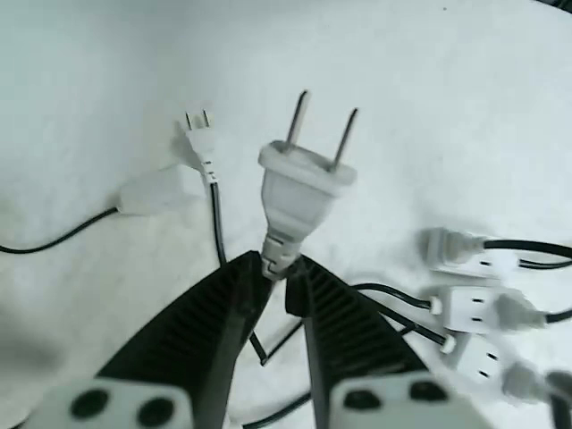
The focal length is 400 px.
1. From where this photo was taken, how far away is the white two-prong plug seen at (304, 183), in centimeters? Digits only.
11.0
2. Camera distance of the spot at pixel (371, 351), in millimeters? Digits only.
90
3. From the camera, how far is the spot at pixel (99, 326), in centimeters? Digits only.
27.7
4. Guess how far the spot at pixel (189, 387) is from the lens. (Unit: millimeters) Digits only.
80
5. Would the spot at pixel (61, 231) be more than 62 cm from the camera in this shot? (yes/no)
No.
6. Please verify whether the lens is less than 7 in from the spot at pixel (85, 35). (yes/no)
No.
